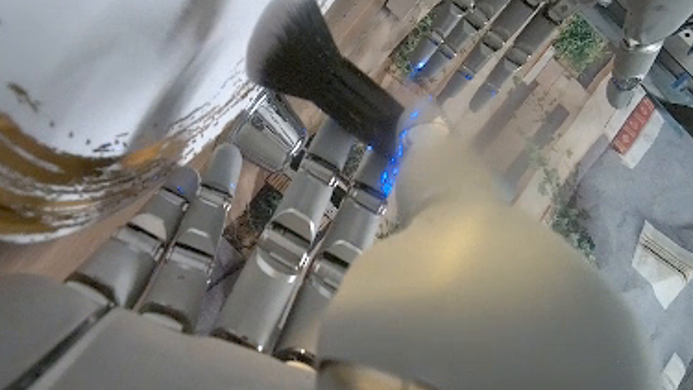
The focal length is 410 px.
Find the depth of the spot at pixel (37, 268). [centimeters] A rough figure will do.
15

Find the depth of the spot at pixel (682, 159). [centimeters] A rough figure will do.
104

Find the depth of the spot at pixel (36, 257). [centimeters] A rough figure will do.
14

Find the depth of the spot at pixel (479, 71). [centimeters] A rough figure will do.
42

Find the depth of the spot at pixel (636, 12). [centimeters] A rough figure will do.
33

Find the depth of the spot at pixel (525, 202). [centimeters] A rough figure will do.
84

